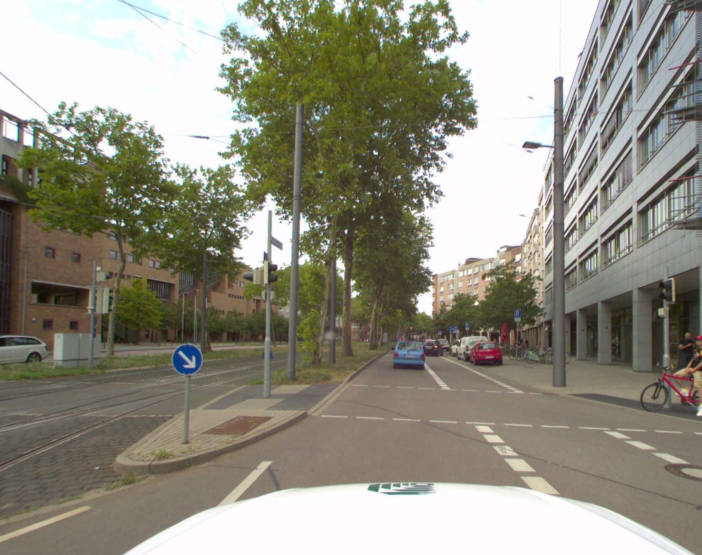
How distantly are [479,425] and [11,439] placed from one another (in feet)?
24.7

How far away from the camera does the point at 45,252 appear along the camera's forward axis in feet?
140

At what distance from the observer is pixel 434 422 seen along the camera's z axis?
23.9 ft

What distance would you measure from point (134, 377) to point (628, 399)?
682 inches

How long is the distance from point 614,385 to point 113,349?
2388cm

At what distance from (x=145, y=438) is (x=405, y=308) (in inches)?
2852

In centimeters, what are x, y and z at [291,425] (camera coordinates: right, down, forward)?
(-99, 252, 688)

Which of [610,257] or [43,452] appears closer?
[43,452]

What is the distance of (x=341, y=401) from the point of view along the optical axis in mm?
9407

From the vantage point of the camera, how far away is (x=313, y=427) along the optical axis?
6.79 metres

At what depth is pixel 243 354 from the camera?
3335 centimetres

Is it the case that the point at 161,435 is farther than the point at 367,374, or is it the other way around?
the point at 367,374

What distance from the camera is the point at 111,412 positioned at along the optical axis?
888 centimetres

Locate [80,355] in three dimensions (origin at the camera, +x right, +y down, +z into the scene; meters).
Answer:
(-11.41, 3.42, 18.50)

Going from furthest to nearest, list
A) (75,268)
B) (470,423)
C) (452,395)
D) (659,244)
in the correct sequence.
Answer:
(75,268) → (659,244) → (452,395) → (470,423)

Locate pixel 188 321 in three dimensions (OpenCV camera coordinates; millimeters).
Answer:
(-28067, 8037, 74749)

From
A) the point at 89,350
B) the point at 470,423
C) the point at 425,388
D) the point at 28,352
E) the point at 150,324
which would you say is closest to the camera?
the point at 470,423

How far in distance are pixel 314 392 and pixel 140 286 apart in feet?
189

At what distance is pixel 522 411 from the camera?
8.48 m

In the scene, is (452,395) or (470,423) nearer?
(470,423)

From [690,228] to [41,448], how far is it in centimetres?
1564

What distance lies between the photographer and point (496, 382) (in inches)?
587

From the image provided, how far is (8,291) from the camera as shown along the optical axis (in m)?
38.4
